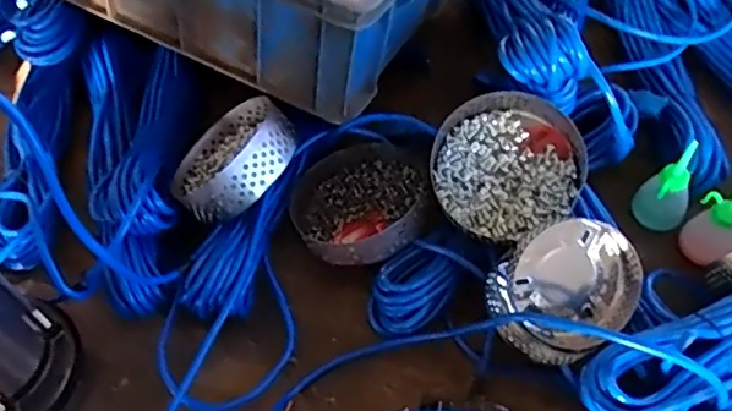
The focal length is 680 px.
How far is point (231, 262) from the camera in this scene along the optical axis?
0.637 meters

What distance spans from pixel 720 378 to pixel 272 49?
1.582 ft

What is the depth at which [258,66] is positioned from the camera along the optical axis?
2.257 ft

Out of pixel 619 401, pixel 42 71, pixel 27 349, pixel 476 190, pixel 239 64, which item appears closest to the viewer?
pixel 619 401

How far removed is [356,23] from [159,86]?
0.287 m

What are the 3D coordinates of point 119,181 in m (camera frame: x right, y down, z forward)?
(-0.239, -0.023, 0.663)

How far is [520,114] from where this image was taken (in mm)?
659

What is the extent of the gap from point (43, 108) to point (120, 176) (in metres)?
0.196

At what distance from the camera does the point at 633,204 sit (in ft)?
2.269

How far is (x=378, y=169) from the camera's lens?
2.308 feet

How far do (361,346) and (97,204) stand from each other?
0.943 feet

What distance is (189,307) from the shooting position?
2.055 feet

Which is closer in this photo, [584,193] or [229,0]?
[584,193]

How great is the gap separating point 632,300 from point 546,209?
10.6 centimetres

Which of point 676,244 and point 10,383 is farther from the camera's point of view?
point 676,244

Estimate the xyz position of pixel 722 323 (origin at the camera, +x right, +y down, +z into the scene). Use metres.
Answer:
(0.284, 0.094, 0.544)

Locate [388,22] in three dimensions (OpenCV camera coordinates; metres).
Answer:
(0.022, -0.174, 0.652)

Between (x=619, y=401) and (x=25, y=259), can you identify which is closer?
(x=619, y=401)

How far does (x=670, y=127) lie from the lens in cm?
69.9

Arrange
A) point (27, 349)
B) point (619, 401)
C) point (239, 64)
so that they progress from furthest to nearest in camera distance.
point (239, 64) > point (27, 349) > point (619, 401)

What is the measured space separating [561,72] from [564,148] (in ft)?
0.264

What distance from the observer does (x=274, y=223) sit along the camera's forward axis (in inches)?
27.00

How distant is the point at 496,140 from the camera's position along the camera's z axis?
651 mm
